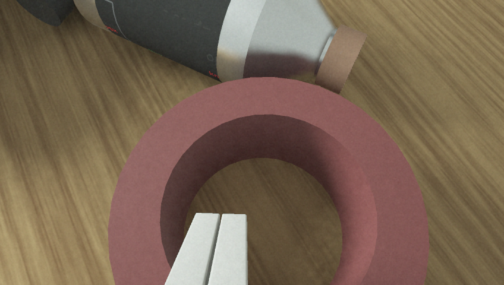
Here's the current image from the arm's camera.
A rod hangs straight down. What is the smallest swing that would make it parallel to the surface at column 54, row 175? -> 90°
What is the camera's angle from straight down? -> 24°
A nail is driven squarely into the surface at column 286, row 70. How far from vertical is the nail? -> 80°
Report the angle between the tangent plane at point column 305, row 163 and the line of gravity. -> 0°
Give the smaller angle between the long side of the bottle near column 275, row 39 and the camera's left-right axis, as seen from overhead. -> 27°
